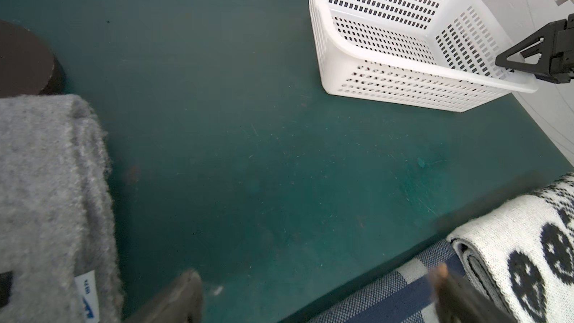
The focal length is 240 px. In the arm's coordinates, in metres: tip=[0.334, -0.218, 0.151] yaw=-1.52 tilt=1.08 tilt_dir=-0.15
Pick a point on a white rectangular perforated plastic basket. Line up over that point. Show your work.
White rectangular perforated plastic basket: pixel (408, 83)
Where the gripper would land: (265, 302)
Gap right in the picture ≈ 0.154 m
Gap up in the picture ≈ 0.238 m
Picture right, in the arm's axes = (cos(yaw), sin(yaw)) = (cos(-1.52), sin(-1.52)) = (0.051, -0.999)
Picture up, in the arm's axes = (-sin(yaw), cos(yaw)) = (0.999, 0.051)
Move = gap right · picture right + gap up · picture up = 0.154 · (0.051, -0.999) + 0.238 · (0.999, 0.051) = (0.246, -0.142) m
Target = tip + move = (0.334, -0.218) + (0.246, -0.142) = (0.580, -0.360) m
Length of the move = √(0.246² + (-0.142)²) = 0.284 m
Lined up before moving (within 0.02 m)? 0.284 ≥ 0.02, so no
